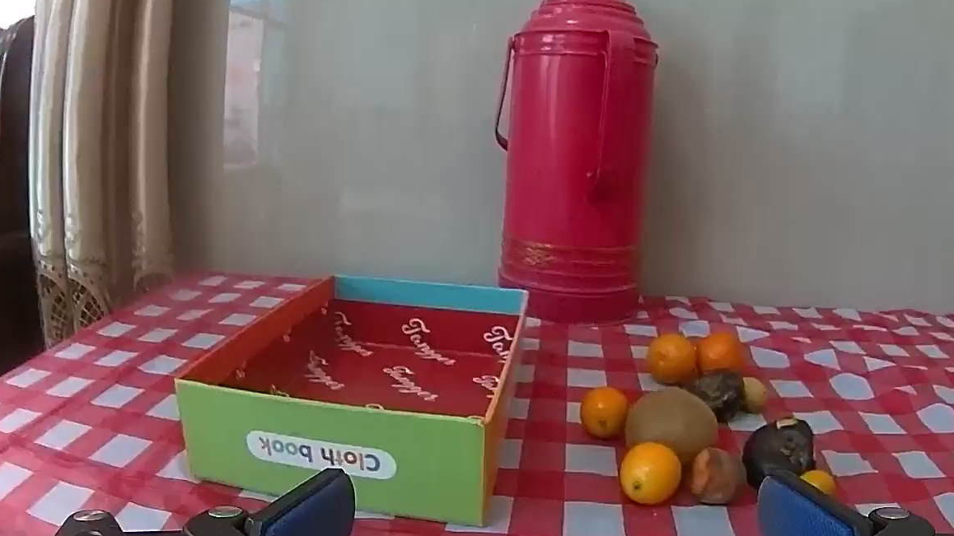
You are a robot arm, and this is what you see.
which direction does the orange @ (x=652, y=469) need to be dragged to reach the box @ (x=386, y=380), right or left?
left
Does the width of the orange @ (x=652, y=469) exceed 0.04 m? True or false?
False.
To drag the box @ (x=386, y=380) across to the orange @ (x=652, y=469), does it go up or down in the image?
down
